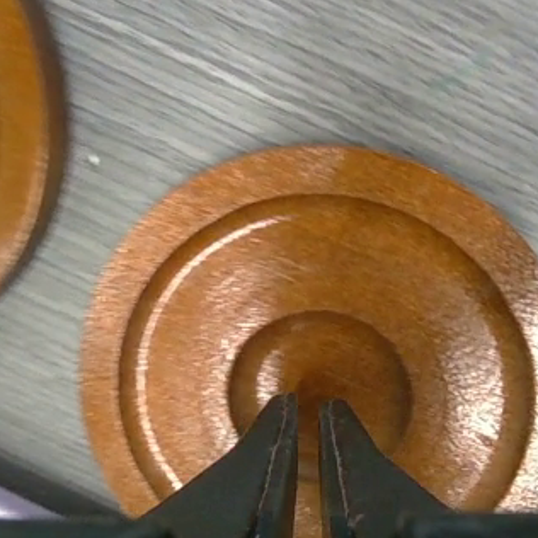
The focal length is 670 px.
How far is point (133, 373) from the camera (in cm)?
15.0
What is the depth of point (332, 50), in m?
0.136
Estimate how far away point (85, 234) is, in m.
0.152
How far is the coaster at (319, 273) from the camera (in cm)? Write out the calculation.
True span: about 10.6 cm
Edges: (105, 475), (535, 257)
Span in pixels = sqrt((535 - 105)^2 + (475 - 257)^2) = 482 px
Distance = focal length * true span / span in pixels = 670 * 10.6 / 482 = 14.7 cm
